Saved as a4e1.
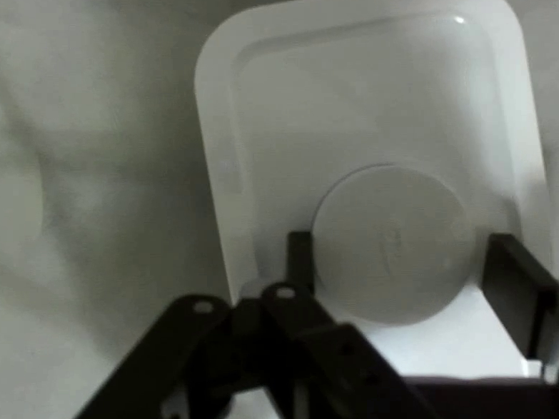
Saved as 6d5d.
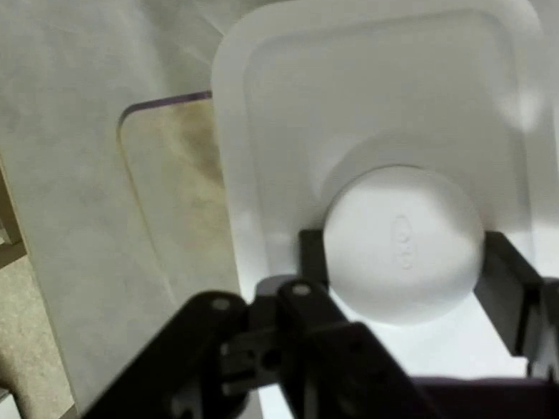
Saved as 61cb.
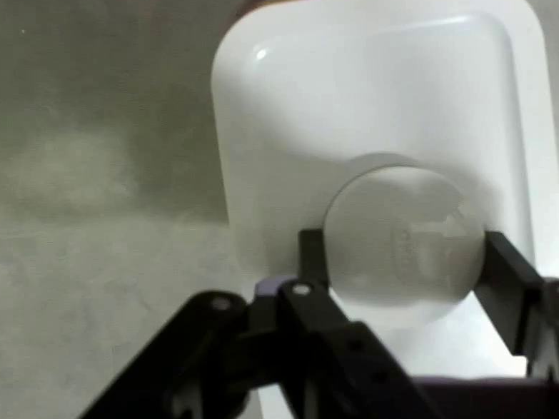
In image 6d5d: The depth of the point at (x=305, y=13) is 16.6 centimeters.
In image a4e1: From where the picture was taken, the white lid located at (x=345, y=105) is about 17.5 centimeters away.
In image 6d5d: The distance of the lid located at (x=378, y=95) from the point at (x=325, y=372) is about 10.4 centimeters.
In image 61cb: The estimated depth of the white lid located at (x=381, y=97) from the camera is 17.3 centimeters.
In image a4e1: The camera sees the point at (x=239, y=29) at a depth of 16.9 centimeters.
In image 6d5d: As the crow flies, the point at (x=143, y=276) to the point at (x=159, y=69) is 23.5 centimeters.
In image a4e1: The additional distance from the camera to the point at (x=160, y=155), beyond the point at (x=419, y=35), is 3.3 centimeters.
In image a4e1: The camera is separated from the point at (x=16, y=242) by 20.7 centimeters.
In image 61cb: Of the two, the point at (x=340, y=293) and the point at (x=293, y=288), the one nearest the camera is the point at (x=293, y=288).
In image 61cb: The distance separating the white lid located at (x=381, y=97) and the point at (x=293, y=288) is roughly 8.0 centimeters.
